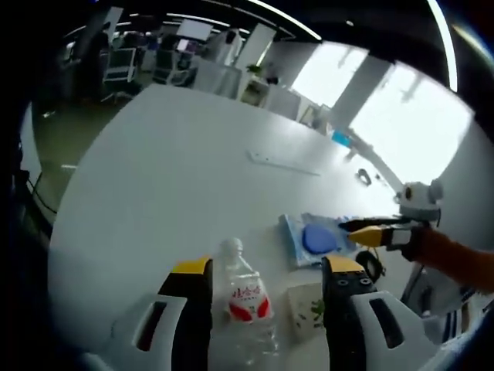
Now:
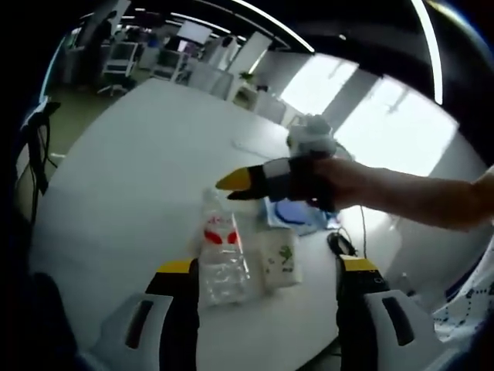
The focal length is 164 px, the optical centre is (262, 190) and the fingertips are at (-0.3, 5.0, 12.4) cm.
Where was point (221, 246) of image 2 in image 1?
[251, 323]
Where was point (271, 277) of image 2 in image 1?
[301, 331]
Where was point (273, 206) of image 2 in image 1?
[300, 238]
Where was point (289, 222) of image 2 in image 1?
[317, 253]
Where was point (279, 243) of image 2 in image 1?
[310, 299]
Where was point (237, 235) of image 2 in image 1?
[268, 301]
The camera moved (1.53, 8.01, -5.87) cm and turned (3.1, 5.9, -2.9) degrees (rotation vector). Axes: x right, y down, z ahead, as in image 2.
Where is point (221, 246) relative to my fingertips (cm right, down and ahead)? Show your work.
In image 1: (251, 323)
Lens distortion: too large to triangulate
Depth ~ 18.4 cm
Right of the camera ~ -4.9 cm
Down from the camera ~ 6.8 cm
Offset = (right, down, depth) - fingertips = (-4.9, 6.8, 18.4) - (-0.3, 5.0, 12.4) = (-4.6, 1.8, 6.0) cm
Would the fingertips close on that exact spot? no
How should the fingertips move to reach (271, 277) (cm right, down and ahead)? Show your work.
In image 1: (301, 331)
Lens distortion: too large to triangulate
Depth ~ 21.2 cm
Right of the camera ~ 1.3 cm
Down from the camera ~ 12.6 cm
Offset = (right, down, depth) - fingertips = (1.3, 12.6, 21.2) - (-0.3, 5.0, 12.4) = (1.6, 7.6, 8.8) cm
Would the fingertips close on that exact spot? no
